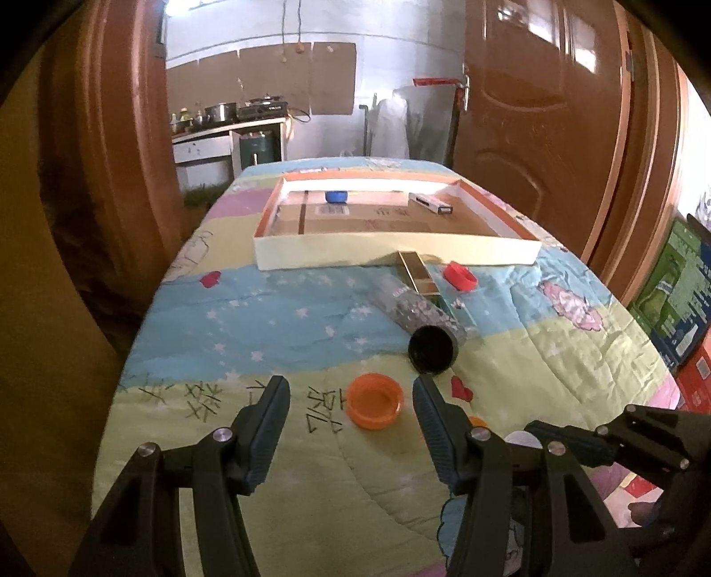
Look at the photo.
(1) From this vantage point, how far off is point x=500, y=178 in cm?
Solution: approx. 78.6 centimetres
(2) Point x=233, y=311 or point x=514, y=448, which one's closer?
Solution: point x=514, y=448
(3) How far is point x=152, y=309 from me, looking through this camera in cm?
Solution: approx. 19.3 centimetres
(4) Does point x=226, y=264 appear deeper in the image than point x=203, y=430? True or false?
Solution: true
(5) Length of the straight line joining point x=233, y=311 and point x=226, y=264 in cm?
Solution: approx. 7.3 centimetres
(6) Is the camera more than 8 centimetres away from point x=408, y=500? True or false?
Solution: true
(7) How much is the distance from point x=514, y=448 to point x=152, y=309 in cm?
Solution: approx. 26.4 centimetres
